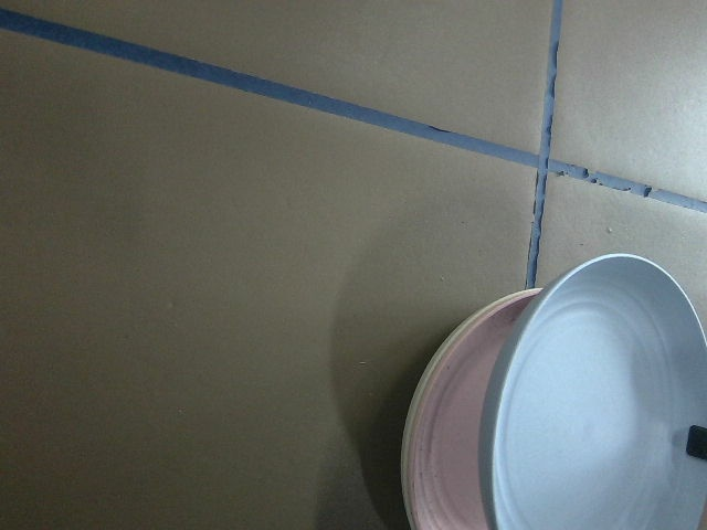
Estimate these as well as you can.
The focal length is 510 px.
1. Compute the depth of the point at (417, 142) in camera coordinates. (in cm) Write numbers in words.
thirty-five centimetres
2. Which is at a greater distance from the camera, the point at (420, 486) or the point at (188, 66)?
the point at (420, 486)
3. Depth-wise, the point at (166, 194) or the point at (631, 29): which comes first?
the point at (166, 194)
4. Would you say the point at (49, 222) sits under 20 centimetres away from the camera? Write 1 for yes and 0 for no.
0
